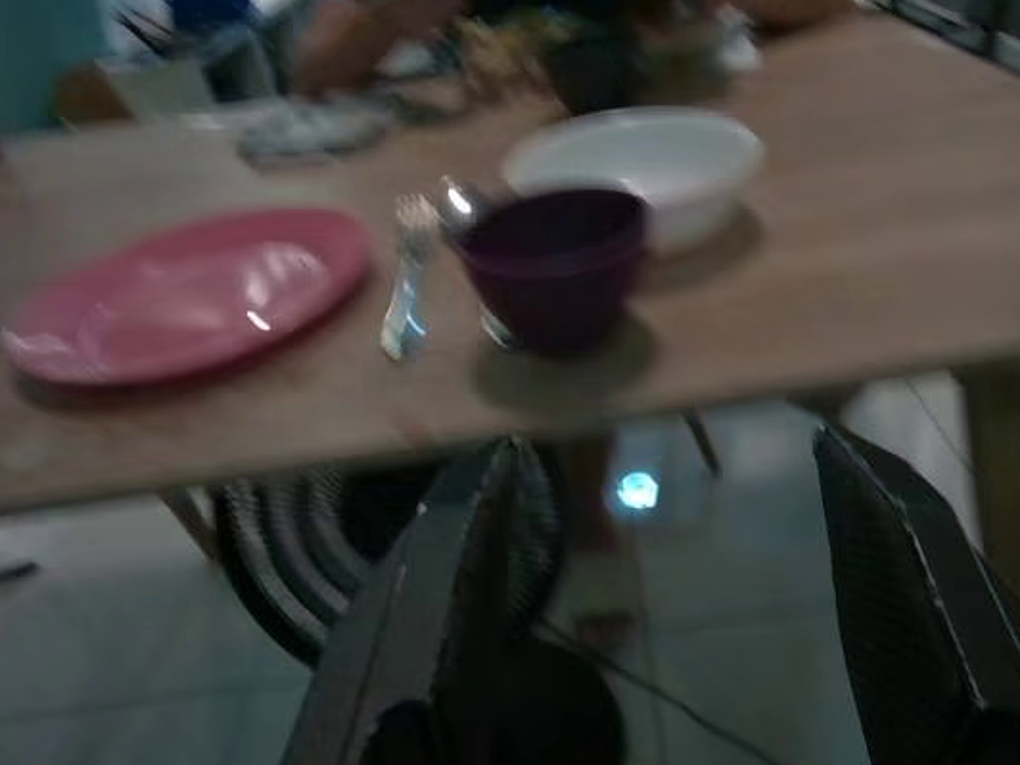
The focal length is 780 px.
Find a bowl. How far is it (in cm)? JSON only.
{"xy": [547, 238], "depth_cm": 42.3}
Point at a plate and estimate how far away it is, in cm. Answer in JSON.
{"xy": [185, 294], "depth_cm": 50.4}
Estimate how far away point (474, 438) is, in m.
0.362
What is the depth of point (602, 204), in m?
0.410
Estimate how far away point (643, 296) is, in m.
0.436
